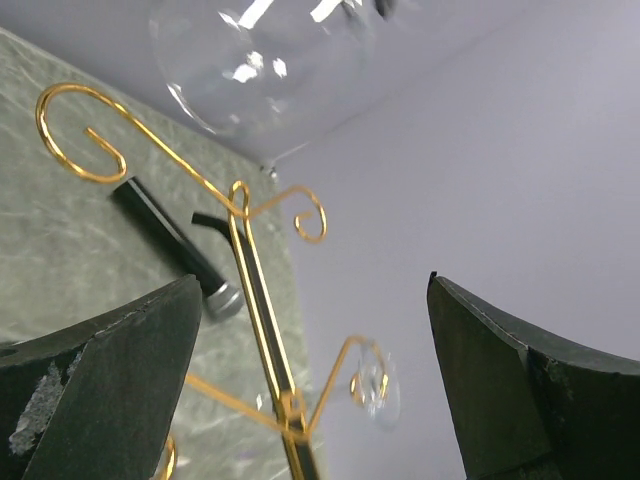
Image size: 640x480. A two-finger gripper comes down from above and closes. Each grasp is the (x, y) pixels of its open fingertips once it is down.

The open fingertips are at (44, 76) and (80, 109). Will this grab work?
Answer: Yes

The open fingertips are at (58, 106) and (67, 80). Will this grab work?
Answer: No

